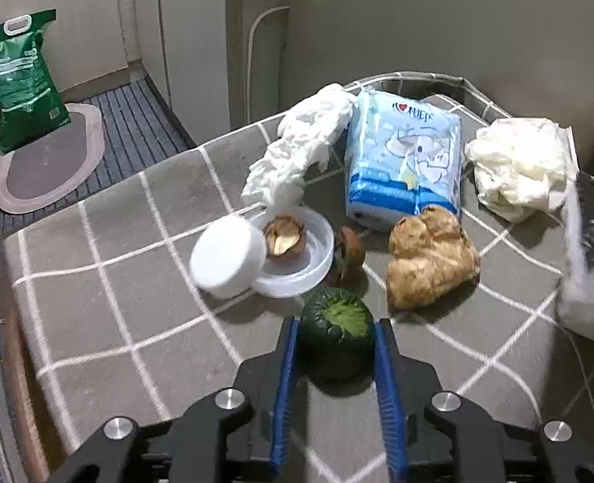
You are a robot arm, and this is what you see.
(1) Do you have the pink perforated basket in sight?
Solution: No
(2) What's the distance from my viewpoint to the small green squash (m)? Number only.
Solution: 0.114
